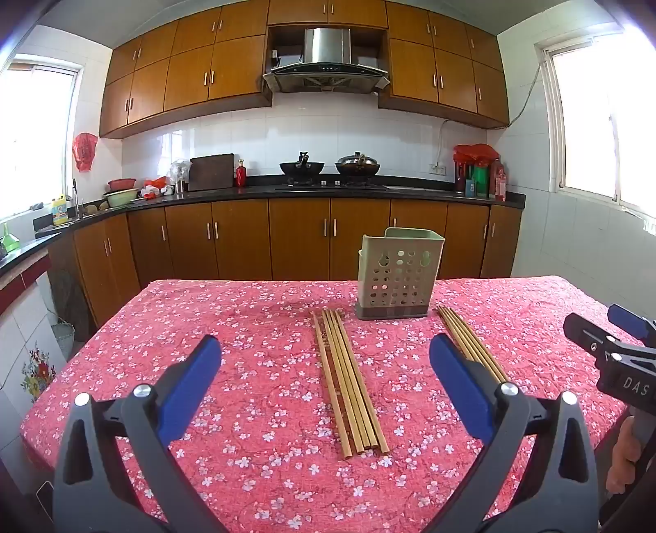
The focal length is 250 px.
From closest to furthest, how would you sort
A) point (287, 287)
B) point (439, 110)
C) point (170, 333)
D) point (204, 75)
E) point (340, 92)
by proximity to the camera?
point (170, 333), point (287, 287), point (204, 75), point (439, 110), point (340, 92)

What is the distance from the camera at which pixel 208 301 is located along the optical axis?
45.1cm

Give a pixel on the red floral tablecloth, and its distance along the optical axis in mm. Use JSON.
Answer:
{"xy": [205, 312], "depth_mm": 406}

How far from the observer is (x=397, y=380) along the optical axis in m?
0.277

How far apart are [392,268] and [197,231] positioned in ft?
4.939

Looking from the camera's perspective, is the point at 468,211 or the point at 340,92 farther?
the point at 340,92

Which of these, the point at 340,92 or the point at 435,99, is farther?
the point at 340,92

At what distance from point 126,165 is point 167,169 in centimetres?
58.4

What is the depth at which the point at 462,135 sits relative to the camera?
73.80 inches

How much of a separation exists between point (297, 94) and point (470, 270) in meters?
1.978

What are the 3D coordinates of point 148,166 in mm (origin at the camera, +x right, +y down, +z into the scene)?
(-1731, -979, 1843)

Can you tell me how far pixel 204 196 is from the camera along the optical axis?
1462mm

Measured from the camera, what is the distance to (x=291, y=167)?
1.580 metres

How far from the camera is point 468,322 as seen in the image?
1.288 ft

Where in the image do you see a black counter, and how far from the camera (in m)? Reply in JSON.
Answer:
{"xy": [369, 191], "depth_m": 1.515}

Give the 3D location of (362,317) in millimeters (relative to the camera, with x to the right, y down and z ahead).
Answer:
(59, 83, 414)

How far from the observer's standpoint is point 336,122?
6.003 feet

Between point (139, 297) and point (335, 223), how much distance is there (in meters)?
1.253

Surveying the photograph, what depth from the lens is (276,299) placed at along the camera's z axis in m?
0.468

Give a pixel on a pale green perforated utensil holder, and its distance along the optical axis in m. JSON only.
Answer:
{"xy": [396, 279], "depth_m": 0.393}
